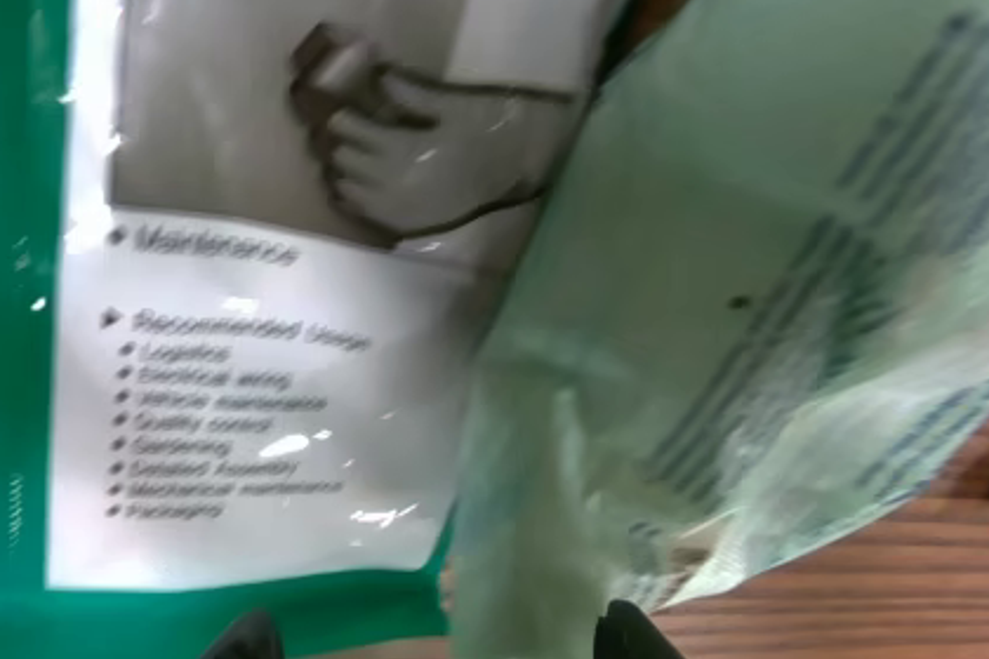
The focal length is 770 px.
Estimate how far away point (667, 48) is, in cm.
8.0
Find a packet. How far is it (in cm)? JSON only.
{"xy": [830, 196], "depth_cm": 7.6}
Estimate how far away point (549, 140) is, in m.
0.090
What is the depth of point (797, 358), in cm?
8.3
